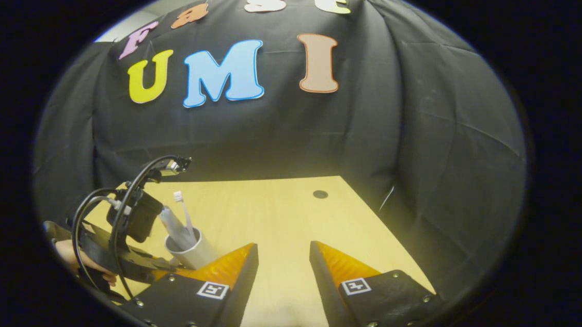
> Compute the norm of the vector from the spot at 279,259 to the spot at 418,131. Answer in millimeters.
~628 mm
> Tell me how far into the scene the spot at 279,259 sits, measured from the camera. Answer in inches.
~10.4 in
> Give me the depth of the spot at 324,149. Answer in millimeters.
~640 mm
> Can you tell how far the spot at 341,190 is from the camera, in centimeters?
~57.1 cm
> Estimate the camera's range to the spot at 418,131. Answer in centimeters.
~46.4 cm
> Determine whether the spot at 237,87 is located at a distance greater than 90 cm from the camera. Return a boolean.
false
